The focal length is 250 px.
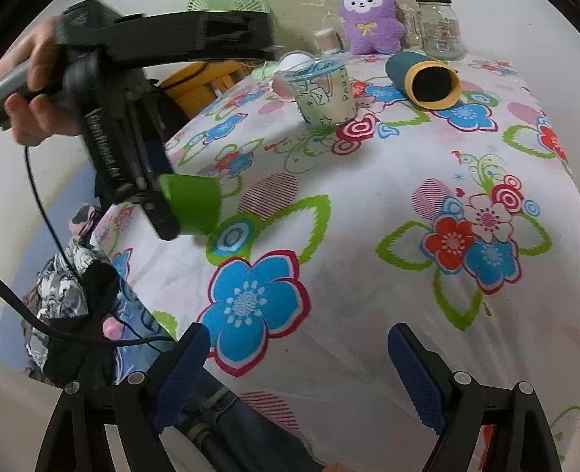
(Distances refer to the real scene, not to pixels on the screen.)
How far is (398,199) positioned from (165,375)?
175 mm

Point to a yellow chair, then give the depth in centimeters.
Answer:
(203, 81), 83.6 centimeters

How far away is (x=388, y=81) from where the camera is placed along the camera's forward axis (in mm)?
309

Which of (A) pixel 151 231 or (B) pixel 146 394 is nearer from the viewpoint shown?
(B) pixel 146 394

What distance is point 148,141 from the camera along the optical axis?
174 mm

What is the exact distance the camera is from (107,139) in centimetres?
9.1

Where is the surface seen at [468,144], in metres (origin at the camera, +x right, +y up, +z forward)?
(0.161, 0.089, 0.176)

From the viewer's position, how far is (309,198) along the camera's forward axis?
20.4 cm

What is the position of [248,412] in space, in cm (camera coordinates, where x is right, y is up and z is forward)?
(-5.5, -21.9, 25.3)

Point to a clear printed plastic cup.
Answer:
(324, 91)

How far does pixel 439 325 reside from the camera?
4.28 inches

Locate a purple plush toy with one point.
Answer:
[371,16]

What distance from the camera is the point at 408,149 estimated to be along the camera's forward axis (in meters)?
0.197

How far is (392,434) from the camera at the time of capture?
85mm

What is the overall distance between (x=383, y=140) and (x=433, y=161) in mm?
57

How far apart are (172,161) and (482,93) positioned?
51.6 cm

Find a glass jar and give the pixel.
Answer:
[440, 26]

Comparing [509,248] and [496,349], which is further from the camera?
[509,248]

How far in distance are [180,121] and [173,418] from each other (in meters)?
1.265

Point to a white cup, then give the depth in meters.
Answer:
[294, 61], 0.328 meters

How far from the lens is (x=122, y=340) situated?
0.621 meters

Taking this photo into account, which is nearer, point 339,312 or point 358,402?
point 358,402
